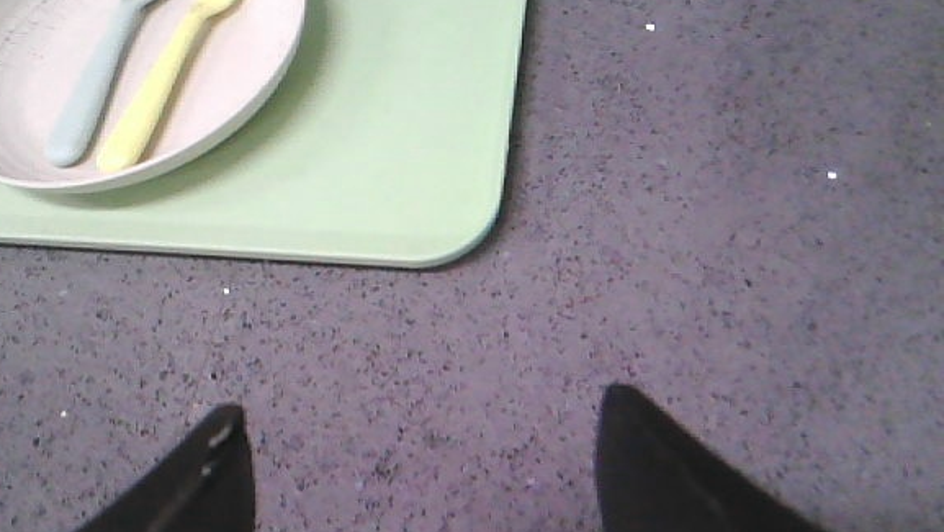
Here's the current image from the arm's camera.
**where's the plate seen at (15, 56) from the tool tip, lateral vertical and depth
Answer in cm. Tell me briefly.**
23.3 cm left, 0.4 cm up and 36.8 cm forward to get there.

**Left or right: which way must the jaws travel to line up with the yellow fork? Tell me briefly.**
Left.

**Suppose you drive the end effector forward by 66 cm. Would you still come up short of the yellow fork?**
No.

